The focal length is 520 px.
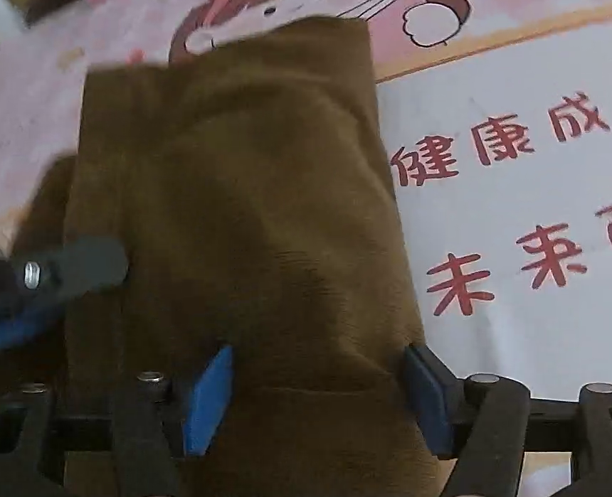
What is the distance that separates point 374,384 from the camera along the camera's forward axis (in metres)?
0.13

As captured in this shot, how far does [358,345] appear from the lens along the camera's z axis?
0.448 ft

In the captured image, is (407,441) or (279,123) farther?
(279,123)

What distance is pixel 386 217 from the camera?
0.581ft

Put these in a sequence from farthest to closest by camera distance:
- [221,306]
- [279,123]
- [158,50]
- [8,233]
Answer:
[158,50] > [8,233] > [279,123] > [221,306]

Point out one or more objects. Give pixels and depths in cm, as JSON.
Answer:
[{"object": "brown garment", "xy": [238, 211], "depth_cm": 17.5}, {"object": "pink cartoon mat", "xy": [580, 197], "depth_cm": 19.3}]

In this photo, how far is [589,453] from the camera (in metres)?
0.07

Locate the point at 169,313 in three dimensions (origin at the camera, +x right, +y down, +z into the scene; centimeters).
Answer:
(-4.4, 2.1, 16.7)

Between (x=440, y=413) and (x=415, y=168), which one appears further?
(x=415, y=168)

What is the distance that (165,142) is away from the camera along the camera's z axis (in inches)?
8.24

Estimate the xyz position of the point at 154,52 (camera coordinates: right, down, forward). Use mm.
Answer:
(-116, -149, 377)

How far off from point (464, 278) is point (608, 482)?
14.0cm

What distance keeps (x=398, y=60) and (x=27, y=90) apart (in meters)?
0.36

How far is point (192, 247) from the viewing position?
177 mm

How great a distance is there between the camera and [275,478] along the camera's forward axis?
131 millimetres

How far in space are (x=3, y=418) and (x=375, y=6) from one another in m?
0.31

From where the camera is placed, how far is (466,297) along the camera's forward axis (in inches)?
7.45

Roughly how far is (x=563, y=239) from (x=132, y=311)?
16.0 centimetres
